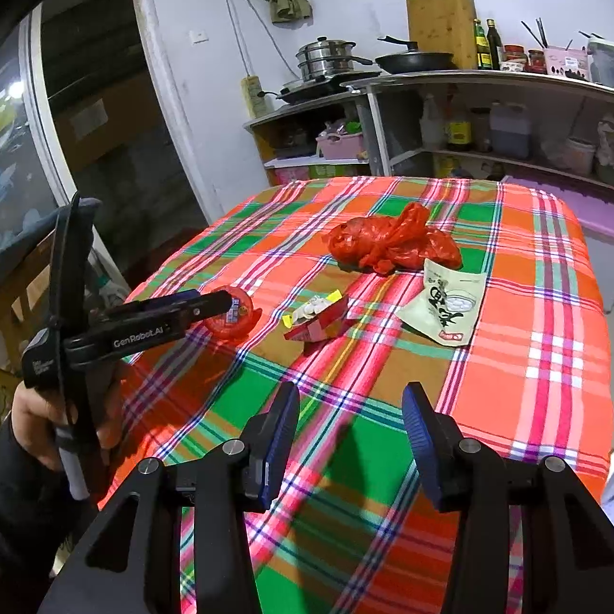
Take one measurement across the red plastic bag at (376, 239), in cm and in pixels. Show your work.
Real span ≈ 11.1 cm
Edges: (328, 244), (447, 234)
Span in the image = sqrt((447 - 328)^2 + (244 - 234)^2) = 119 px
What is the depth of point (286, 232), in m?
0.391
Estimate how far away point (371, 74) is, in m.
0.944
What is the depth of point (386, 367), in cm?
19.5
